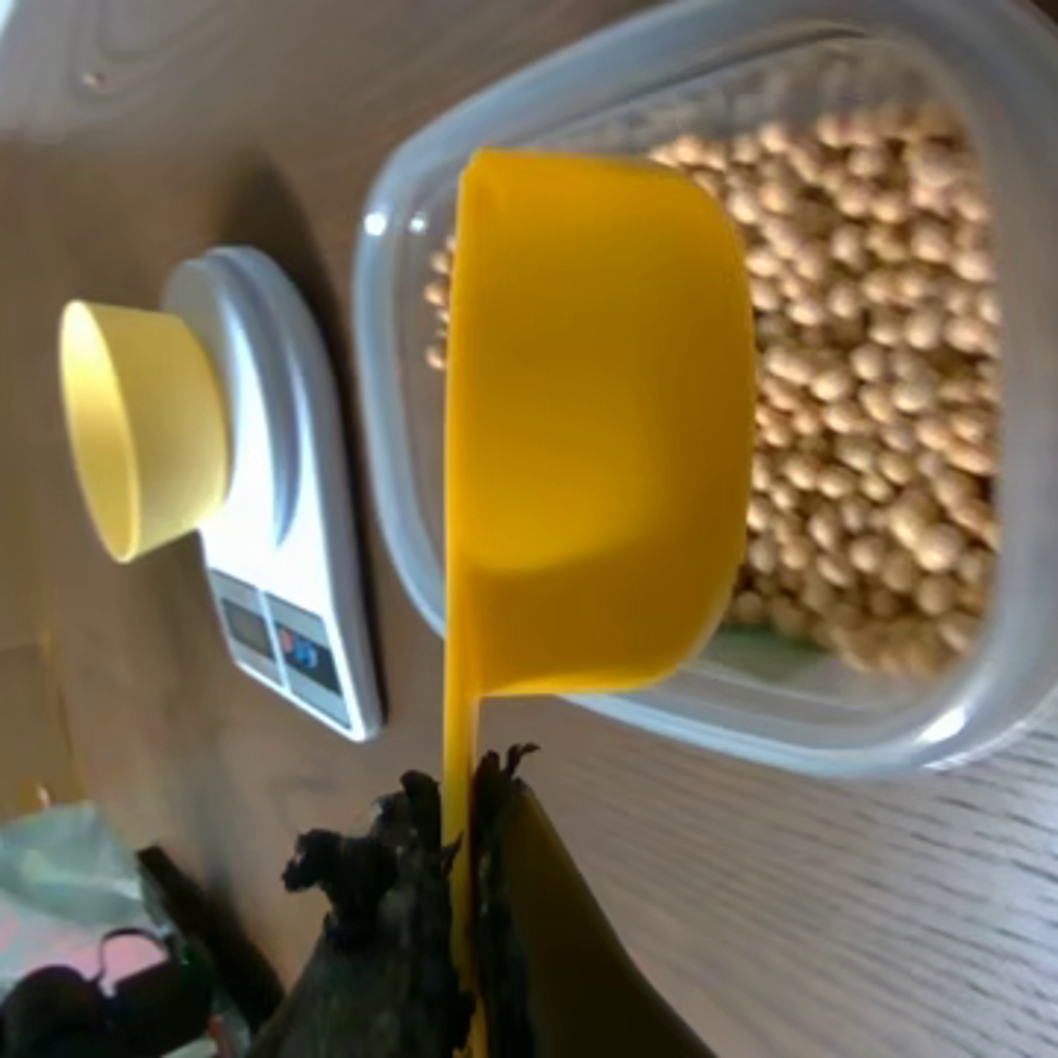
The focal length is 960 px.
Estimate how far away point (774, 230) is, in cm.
16.4
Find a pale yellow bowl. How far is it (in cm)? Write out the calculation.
Pixel: (142, 401)
Edges: (125, 309), (171, 539)
Apparent size = √((171 - 125)² + (539 - 309)²) = 235 px
Actual size ≈ 9.9 cm
Distance from the camera = focal length · actual size / apparent size = 960 · 9.9 / 235 = 40.4 cm
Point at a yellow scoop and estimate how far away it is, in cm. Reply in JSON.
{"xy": [601, 348], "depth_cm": 9.7}
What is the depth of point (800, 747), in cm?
14.2
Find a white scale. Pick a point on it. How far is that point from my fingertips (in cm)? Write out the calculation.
Where the fingertips would meet: pixel (429, 874), depth ≈ 9.5 cm
White scale: pixel (280, 530), depth ≈ 41.3 cm
Ahead = object depth - fingertip depth = 41.3 - 9.5 = 31.8 cm
Right of the fingertips ≈ -6.5 cm
Down from the fingertips ≈ -3.2 cm
Distance = √(ahead² + right² + down²) = √(31.8² + (-6.5)² + (-3.2)²) = 32.6 cm
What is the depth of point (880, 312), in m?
0.154
